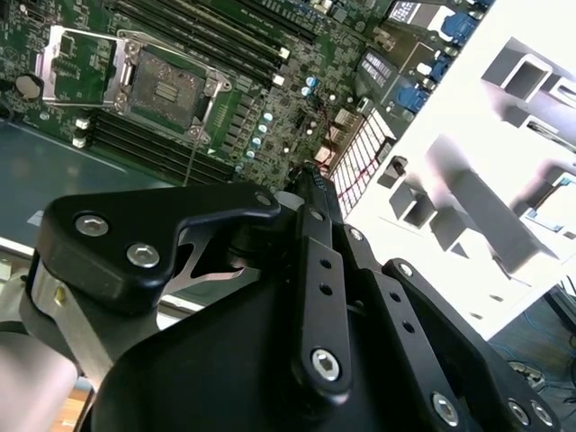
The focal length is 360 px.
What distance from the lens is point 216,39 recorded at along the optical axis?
297mm

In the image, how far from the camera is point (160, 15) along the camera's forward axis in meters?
0.287

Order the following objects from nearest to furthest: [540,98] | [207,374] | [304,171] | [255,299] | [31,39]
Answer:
[207,374] → [255,299] → [304,171] → [31,39] → [540,98]

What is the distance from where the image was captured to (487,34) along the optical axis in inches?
6.27

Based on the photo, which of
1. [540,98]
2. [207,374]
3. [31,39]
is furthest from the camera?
[540,98]

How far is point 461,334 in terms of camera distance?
0.097 m

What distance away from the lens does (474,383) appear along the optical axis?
87 millimetres

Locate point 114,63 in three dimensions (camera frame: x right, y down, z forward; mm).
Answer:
(-145, -126, 297)

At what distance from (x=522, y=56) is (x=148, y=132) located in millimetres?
331

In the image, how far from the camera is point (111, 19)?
29.1 cm

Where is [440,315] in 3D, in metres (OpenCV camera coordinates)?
(0.045, 0.030, 0.103)

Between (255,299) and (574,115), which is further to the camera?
(574,115)

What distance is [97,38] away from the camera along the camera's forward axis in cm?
29.9

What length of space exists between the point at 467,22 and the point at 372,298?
0.551 feet

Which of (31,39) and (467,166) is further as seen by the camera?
(467,166)

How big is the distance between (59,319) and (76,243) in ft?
0.068

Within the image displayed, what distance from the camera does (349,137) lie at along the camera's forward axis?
0.310 m

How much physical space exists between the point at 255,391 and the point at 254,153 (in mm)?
298

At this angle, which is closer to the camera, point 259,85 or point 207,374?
point 207,374

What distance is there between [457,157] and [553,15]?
13.7 cm

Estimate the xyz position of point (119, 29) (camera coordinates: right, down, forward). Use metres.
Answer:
(-0.140, -0.154, 0.295)

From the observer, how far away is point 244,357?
6.8 centimetres
